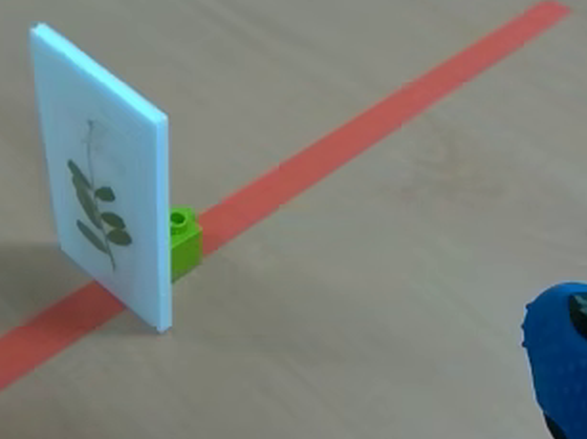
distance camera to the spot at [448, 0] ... 48 cm
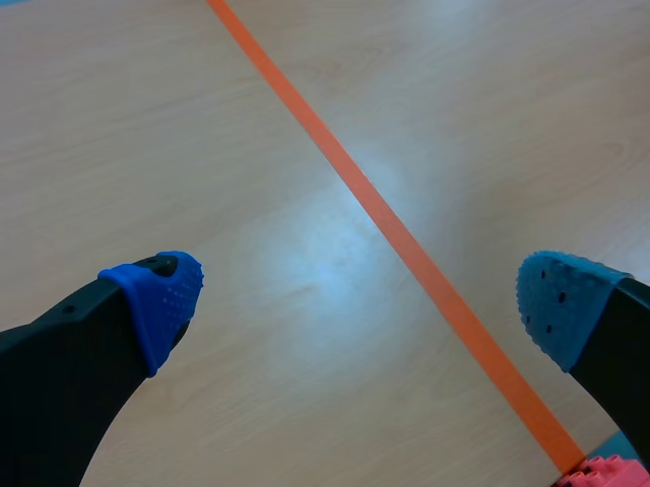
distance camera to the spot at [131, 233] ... 31 cm
